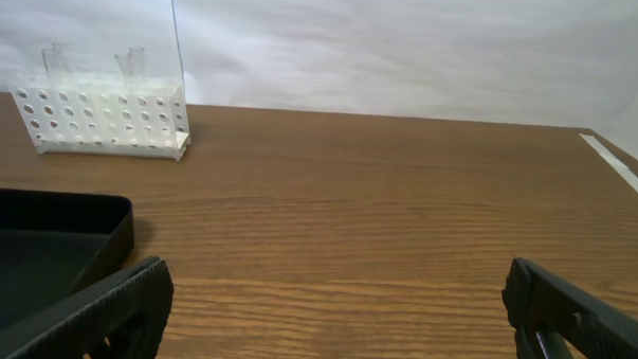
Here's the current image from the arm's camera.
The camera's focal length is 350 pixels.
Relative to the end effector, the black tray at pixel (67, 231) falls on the left.
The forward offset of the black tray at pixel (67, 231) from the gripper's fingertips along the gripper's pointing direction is 19.0 cm.
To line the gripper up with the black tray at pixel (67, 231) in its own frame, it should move 26.8 cm to the left and 13.7 cm down.
